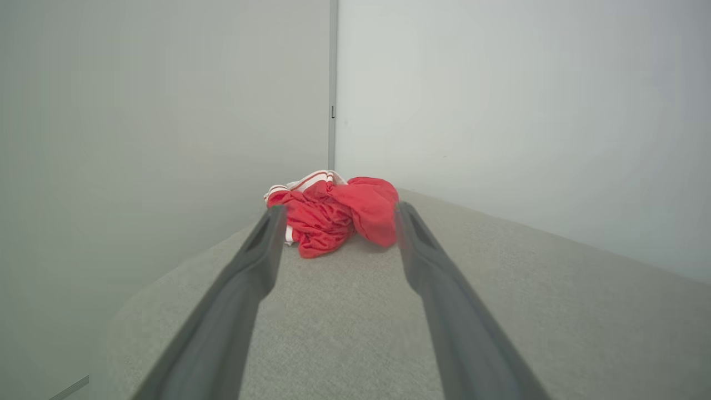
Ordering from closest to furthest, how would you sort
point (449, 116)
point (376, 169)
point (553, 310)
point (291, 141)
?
point (553, 310) → point (449, 116) → point (291, 141) → point (376, 169)

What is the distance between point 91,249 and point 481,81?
0.777 metres

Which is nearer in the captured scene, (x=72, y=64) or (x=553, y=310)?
(x=553, y=310)

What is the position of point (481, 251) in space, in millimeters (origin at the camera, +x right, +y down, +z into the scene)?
(175, 83, 371)

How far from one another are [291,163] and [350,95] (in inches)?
10.20

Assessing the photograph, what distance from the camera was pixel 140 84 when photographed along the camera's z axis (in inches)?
16.05

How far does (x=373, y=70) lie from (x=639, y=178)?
60.8 centimetres

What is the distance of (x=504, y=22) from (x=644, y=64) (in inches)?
9.72

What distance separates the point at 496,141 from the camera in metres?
0.604

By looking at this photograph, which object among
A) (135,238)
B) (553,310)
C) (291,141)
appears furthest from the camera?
(291,141)

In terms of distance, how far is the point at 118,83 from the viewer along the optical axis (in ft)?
1.265

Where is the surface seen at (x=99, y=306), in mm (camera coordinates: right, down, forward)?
(-425, 195, 435)

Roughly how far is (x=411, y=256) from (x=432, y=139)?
647mm

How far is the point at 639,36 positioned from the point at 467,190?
413 millimetres

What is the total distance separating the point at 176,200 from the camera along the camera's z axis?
502 mm

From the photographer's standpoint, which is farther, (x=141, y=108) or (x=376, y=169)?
(x=376, y=169)

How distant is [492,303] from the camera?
286 millimetres

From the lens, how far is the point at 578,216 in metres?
0.557

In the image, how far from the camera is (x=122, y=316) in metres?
0.288

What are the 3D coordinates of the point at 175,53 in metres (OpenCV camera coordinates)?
(-0.290, -0.224, 0.433)

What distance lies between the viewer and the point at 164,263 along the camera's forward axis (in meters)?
0.510

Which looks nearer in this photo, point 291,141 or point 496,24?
point 496,24

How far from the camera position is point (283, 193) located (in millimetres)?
448
